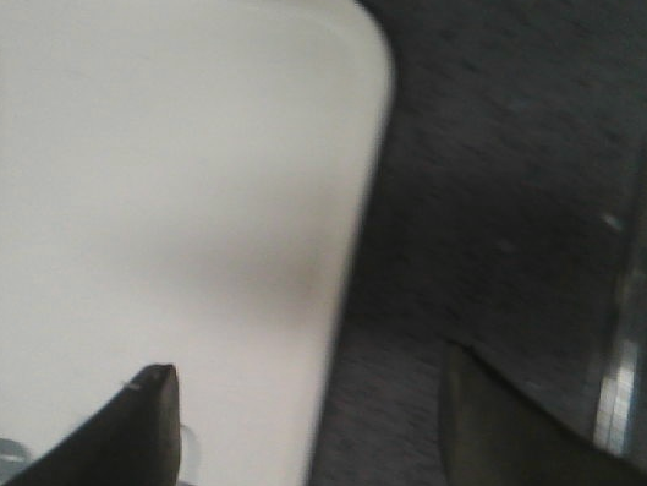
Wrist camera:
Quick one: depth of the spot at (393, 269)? 217 mm
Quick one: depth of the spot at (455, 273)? 219 mm
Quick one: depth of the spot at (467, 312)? 220 mm
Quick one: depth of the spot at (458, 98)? 214 mm
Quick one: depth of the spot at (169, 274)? 211 mm
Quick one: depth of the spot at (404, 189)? 215 mm
